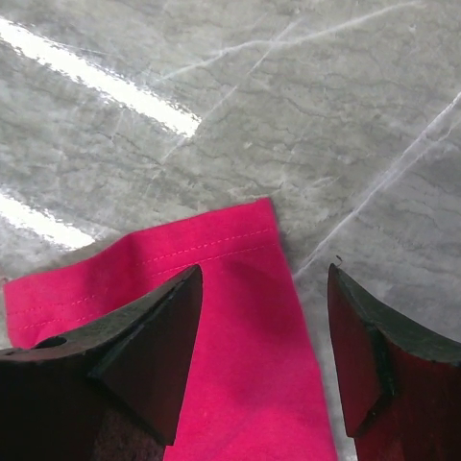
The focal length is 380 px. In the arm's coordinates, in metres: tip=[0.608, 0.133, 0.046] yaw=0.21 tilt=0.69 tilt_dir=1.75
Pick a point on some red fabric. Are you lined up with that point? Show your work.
Red fabric: at (254, 405)
Going straight down, the gripper lands at: (263, 260)
Gap right in the image ≈ -0.005 m
Gap up in the image ≈ -0.076 m
Image right, in the arm's axes = (cos(yaw), sin(yaw)) = (cos(0.21), sin(0.21)) = (0.978, 0.208)
Image up, in the arm's axes = (-sin(yaw), cos(yaw)) = (-0.208, 0.978)
Move = gap right × image right + gap up × image up = -0.005 × (0.978, 0.208) + (-0.076) × (-0.208, 0.978) = (0.011, -0.075) m
New position = tip + move = (0.608, 0.133) + (0.011, -0.075) = (0.619, 0.058) m
Distance to move = √(0.011² + (-0.075)²) = 0.076 m
Lined up (within 0.02 m)? 0.076 ≥ 0.02, so no
